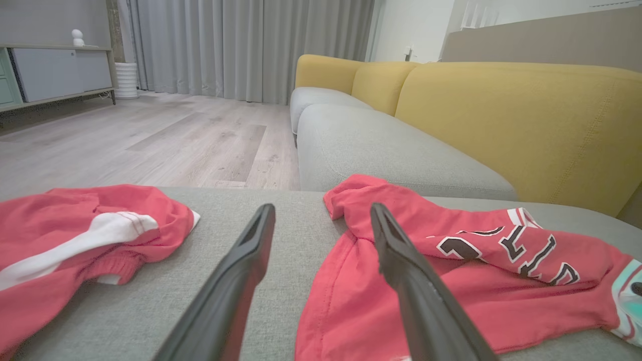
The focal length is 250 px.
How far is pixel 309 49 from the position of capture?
327.1 centimetres

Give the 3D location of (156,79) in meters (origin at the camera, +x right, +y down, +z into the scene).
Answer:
(-2.158, -1.472, 3.137)

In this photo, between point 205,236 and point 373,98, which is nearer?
point 205,236

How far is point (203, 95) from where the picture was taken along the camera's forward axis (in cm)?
333.0

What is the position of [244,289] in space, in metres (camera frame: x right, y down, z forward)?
(-0.023, 0.029, 0.072)

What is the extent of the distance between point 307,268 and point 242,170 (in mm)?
1176

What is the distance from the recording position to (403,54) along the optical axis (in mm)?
2216

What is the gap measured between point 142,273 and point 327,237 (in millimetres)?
178

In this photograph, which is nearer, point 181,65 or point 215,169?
point 215,169

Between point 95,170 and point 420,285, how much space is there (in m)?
1.515

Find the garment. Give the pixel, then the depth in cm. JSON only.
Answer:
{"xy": [489, 300], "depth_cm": 21.4}

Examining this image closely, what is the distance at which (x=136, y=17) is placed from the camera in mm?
2782

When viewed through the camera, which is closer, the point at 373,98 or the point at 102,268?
the point at 102,268

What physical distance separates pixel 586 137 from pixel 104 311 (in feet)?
3.048

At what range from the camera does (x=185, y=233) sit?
24.7 centimetres

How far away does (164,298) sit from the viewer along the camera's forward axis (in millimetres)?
188

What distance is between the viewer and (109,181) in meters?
1.042

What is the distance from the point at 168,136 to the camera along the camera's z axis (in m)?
1.678
